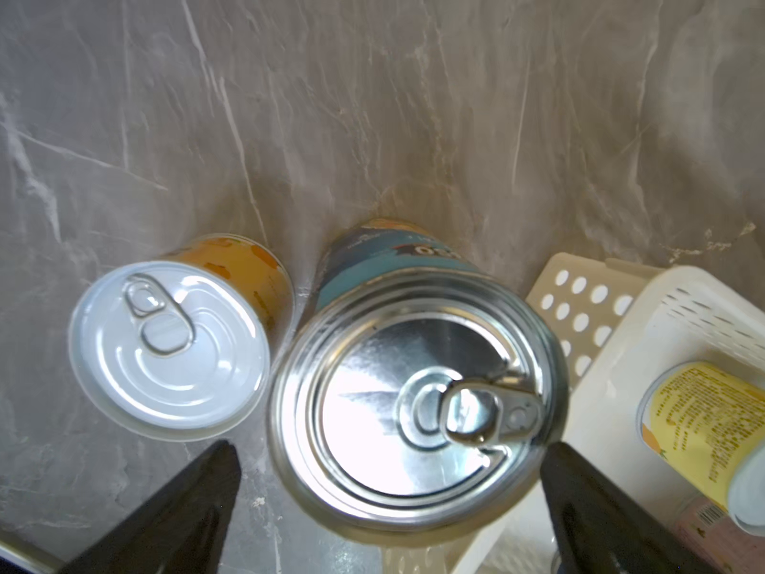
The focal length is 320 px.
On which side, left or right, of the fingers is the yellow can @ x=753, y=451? right
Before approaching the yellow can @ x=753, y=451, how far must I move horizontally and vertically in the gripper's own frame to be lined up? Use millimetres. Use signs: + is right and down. 209, 76
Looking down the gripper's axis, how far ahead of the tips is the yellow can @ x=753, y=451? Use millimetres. 57
